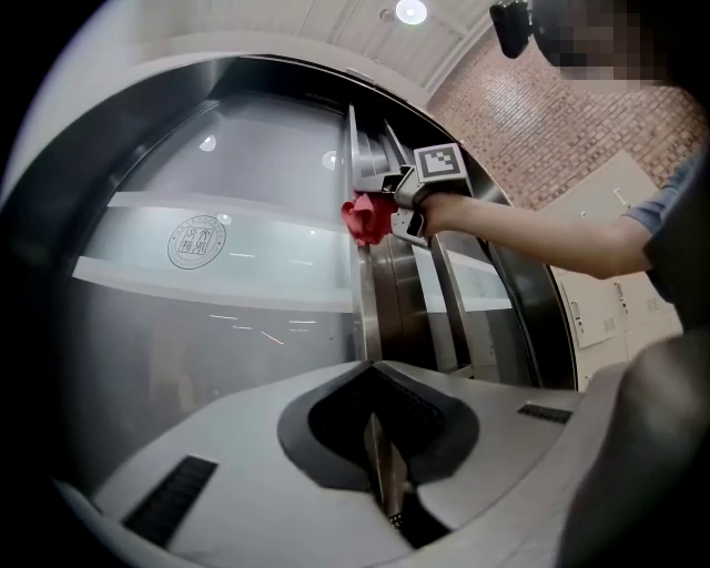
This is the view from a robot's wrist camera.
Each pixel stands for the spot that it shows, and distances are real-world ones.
How distant is pixel x=282, y=144 from pixel x=313, y=249? -> 459mm
Can you see whether pixel x=282, y=144 or pixel x=222, y=300 is farther from the camera? -> pixel x=282, y=144
What's the range from the camera to pixel x=469, y=314? -> 523mm
